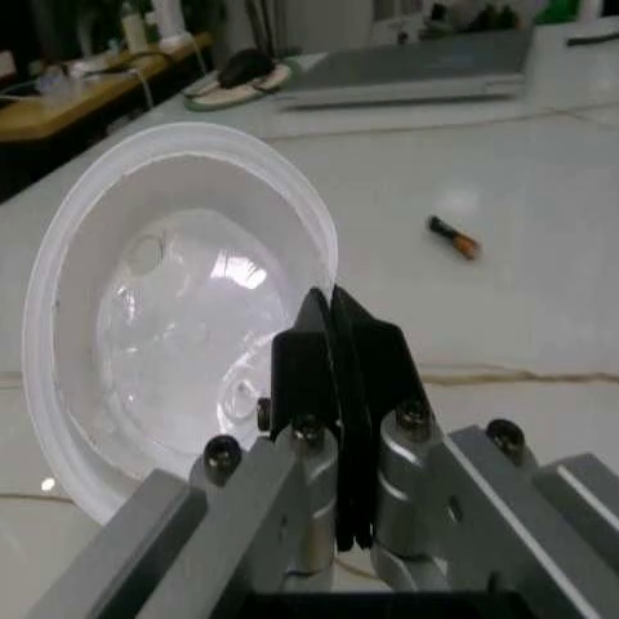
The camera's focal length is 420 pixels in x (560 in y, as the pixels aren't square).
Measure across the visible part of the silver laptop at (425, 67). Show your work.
Real size: about 28.8 cm
Edge pixels: (303, 74), (525, 62)
Apparent size = sqrt((525 - 303)^2 + (74 - 62)^2) = 222 px
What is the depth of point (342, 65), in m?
0.61
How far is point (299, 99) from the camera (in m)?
0.56
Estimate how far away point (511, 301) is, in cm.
23.6
